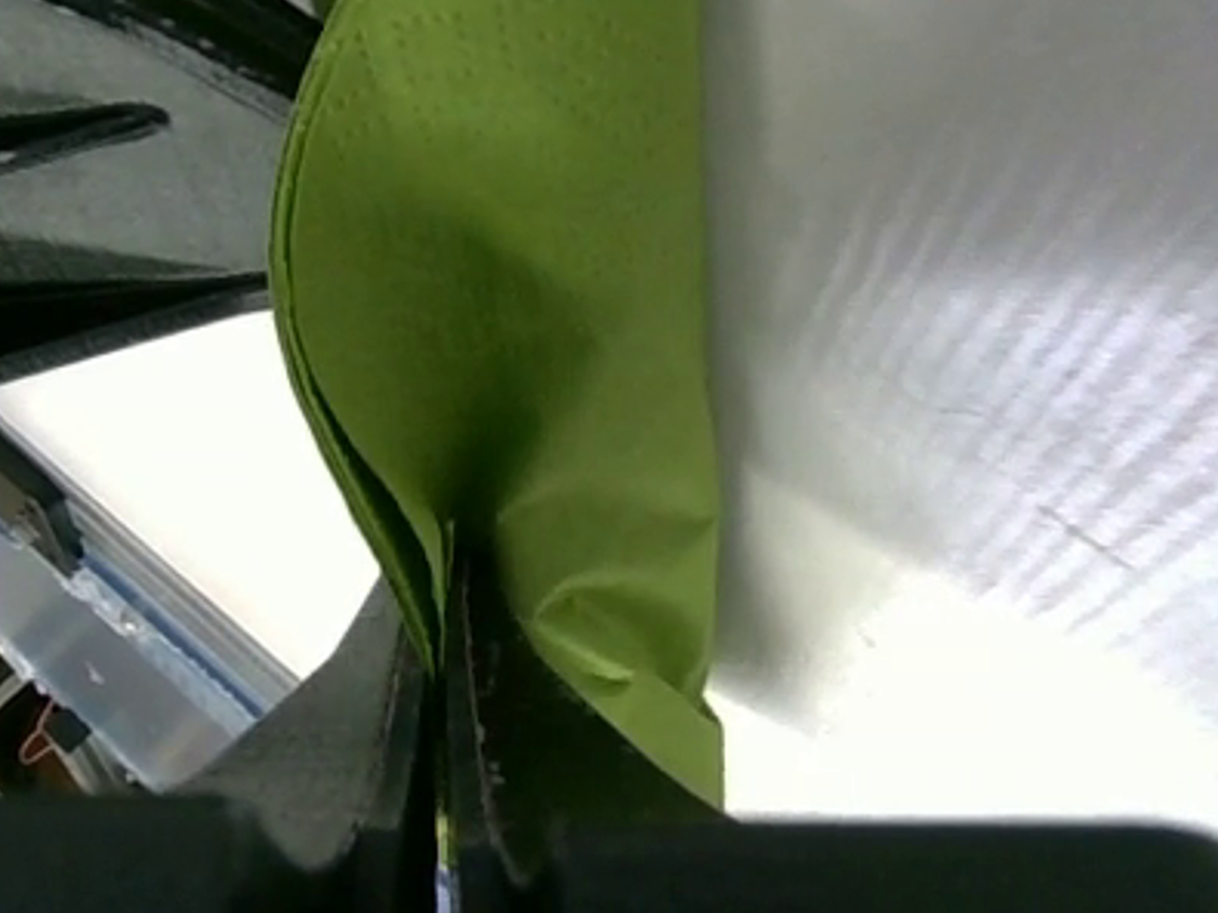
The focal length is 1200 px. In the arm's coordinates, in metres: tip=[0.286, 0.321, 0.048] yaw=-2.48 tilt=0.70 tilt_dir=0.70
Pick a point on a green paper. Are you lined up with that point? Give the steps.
Green paper: at (491, 232)
Spot straight below the gripper: (608, 380)
Gap right in the image ~ 0.000 m
Gap up in the image ~ 0.047 m
Image right, in the arm's axes = (cos(yaw), sin(yaw)) = (cos(-2.48), sin(-2.48)) = (-0.789, -0.614)
Image up, in the arm's axes = (-sin(yaw), cos(yaw)) = (0.614, -0.789)
Move = gap right * image right + gap up * image up = 0.000 * (-0.789, -0.614) + 0.047 * (0.614, -0.789) = (0.029, -0.037) m
Goal = tip + move = (0.286, 0.321) + (0.029, -0.037) = (0.315, 0.284) m
Length of the move = sqrt(0.029**2 + (-0.037)**2) = 0.047 m
Lined up (within 0.02 m)? 0.047 >= 0.02, so no
